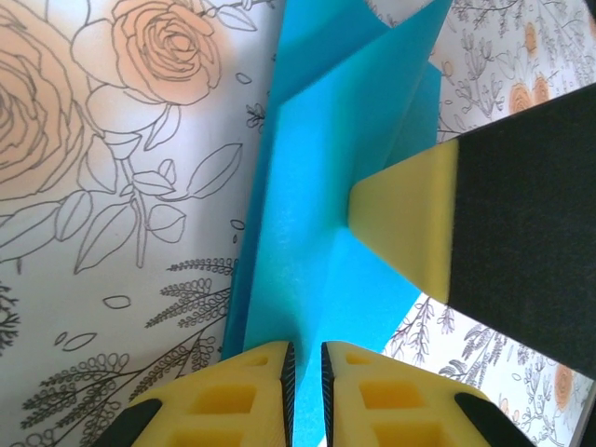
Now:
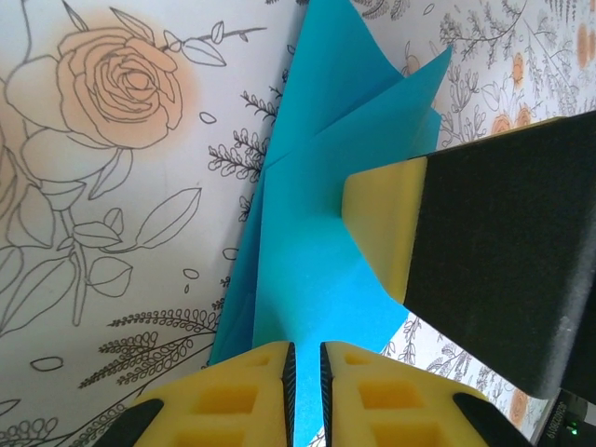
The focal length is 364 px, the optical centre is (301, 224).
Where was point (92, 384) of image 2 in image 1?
[156, 324]
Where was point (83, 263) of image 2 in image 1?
[142, 209]
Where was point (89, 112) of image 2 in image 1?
[141, 70]
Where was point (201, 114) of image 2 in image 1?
[238, 74]
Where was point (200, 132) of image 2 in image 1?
[237, 92]
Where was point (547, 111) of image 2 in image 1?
[563, 80]
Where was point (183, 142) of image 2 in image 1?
[224, 101]
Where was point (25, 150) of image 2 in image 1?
[90, 103]
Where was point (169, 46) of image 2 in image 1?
[205, 11]
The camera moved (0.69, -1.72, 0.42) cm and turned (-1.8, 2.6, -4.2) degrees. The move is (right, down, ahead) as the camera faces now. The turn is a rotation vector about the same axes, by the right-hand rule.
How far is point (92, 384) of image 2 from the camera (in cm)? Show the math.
In image 1: (156, 324)
Lens distortion: small
Without the rotation = (156, 324) rotated by (1.8, -2.6, 4.2) degrees = (131, 302)
Parallax in y = 302 - 384 = -82 px
Pixels from centre = 302 - 224 = 78 px
Depth = (focal length * move down - pixels from centre * move ahead) / parallax = (364 * (-1.72) - 78 * 0.42) / (-82) = (-626.08 - 32.76) / (-82) = -658.84 / (-82) = 8.0 cm
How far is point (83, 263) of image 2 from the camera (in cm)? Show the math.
In image 1: (142, 209)
Lens distortion: small
Without the rotation = (142, 209) rotated by (1.8, -2.6, 4.2) degrees = (124, 185)
Parallax in y = 185 - 263 = -78 px
Pixels from centre = 185 - 224 = -39 px
Depth = (focal length * move down - pixels from centre * move ahead) / parallax = (364 * (-1.72) - (-39) * 0.42) / (-78) = (-626.08 - (-16.38)) / (-78) = -609.7 / (-78) = 7.8 cm
